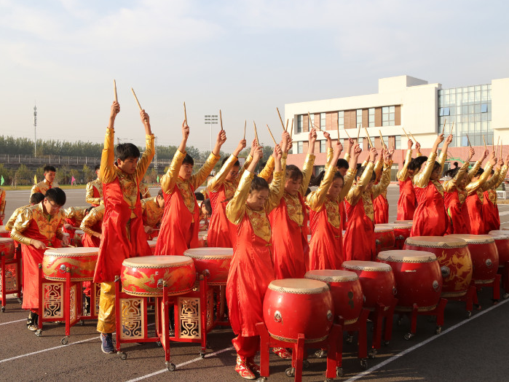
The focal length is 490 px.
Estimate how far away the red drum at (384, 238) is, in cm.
665.2
